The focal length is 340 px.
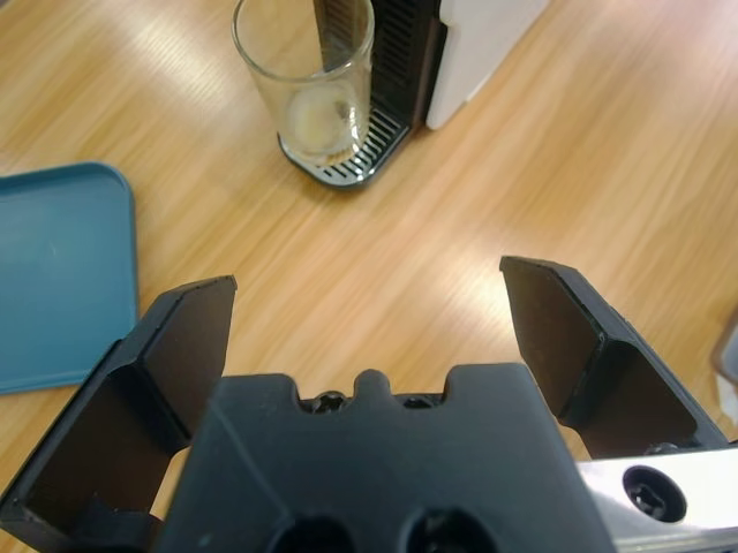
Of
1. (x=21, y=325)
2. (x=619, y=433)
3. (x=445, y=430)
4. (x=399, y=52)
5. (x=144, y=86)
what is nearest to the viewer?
(x=445, y=430)

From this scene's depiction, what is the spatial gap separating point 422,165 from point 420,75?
0.240 ft

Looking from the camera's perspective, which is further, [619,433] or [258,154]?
[258,154]

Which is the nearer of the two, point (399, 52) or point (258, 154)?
point (399, 52)

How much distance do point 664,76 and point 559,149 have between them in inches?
5.04

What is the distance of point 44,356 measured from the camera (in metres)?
0.25

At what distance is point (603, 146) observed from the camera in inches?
10.99

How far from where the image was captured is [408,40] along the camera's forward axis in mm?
192

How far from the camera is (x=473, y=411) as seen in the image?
0.05 meters

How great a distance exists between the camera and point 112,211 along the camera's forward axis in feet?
0.87

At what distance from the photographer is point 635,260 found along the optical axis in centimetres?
26.4

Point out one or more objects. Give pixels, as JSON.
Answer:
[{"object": "glass", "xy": [306, 81]}]

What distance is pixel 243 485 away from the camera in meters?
0.04

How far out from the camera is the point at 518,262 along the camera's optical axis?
0.361 ft

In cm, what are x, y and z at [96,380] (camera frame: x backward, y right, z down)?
(-6.7, -5.5, 1.6)

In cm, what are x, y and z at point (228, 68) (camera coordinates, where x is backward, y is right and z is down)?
(-28.8, -12.5, -19.5)

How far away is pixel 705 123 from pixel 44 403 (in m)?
0.57
